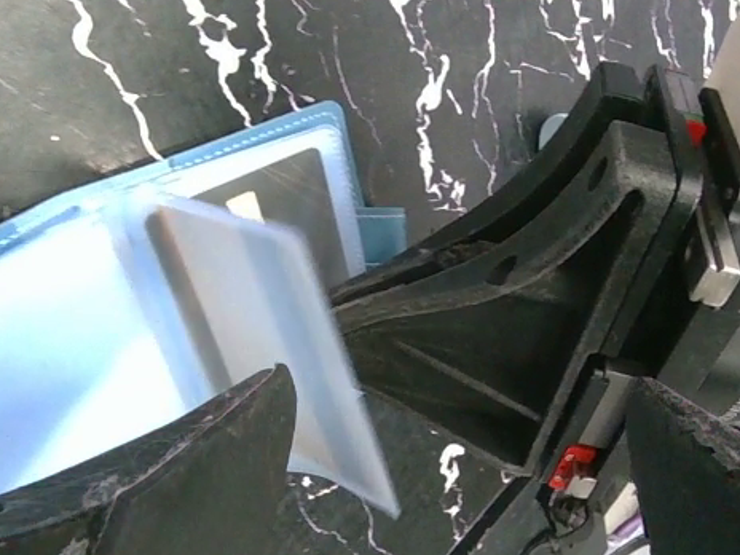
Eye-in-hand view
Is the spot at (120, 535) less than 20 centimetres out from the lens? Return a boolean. True
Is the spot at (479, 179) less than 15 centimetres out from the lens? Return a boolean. False
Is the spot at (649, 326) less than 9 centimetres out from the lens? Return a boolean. False
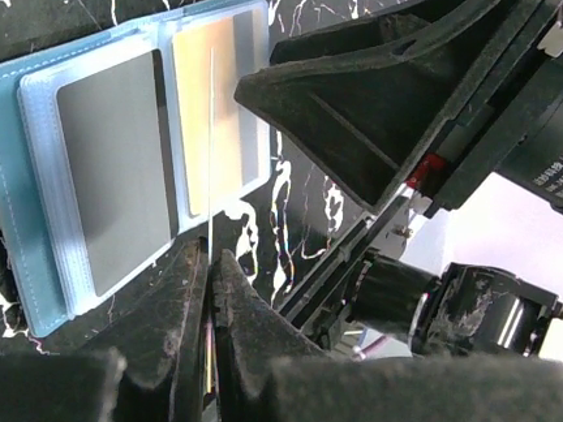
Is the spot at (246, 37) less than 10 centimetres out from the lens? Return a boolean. False
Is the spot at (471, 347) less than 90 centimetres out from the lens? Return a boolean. True
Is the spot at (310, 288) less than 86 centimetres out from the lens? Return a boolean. True
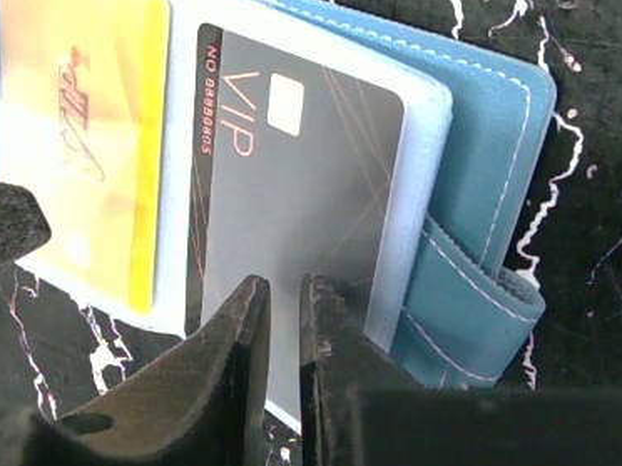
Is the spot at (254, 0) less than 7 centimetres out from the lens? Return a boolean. False
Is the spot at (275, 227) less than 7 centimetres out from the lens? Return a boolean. False
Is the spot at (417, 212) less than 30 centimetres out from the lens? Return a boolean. True
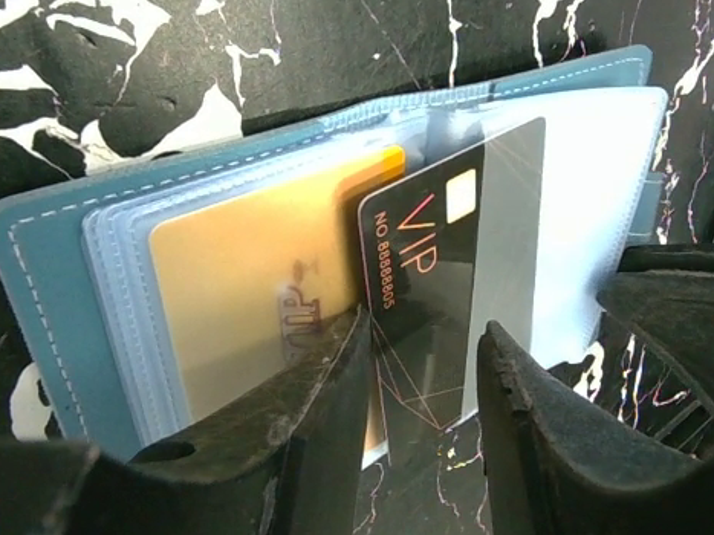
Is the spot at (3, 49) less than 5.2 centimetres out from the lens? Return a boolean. False
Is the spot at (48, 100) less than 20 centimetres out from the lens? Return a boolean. True
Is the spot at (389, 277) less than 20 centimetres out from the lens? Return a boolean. True
